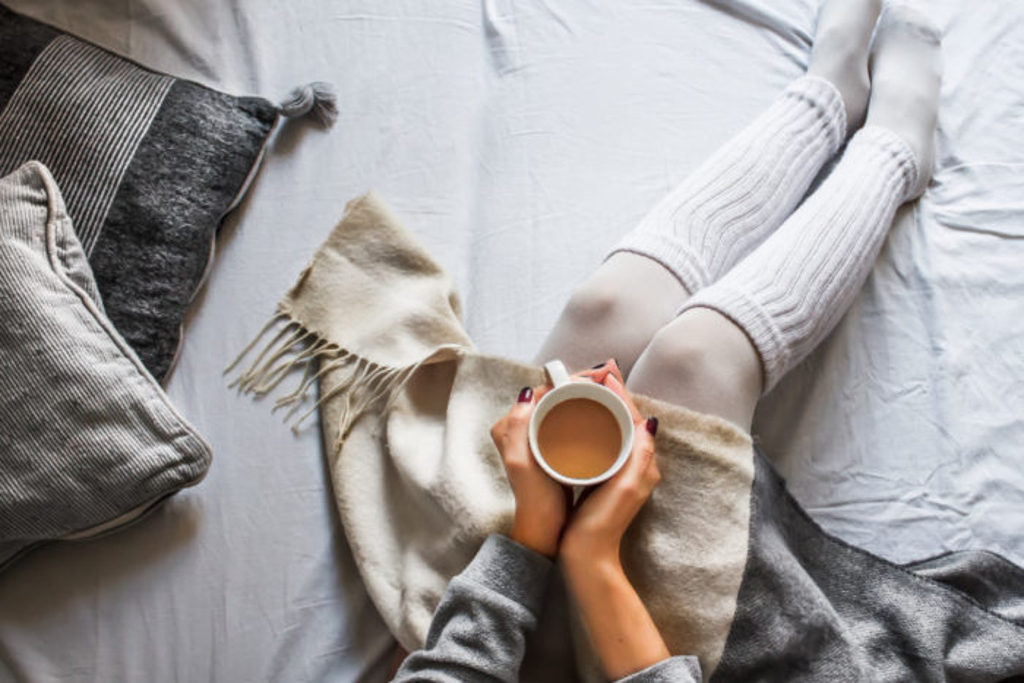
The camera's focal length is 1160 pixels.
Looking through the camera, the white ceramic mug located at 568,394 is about 40 in away.
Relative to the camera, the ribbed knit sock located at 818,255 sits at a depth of 45 in.
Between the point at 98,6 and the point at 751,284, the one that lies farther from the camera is the point at 98,6.
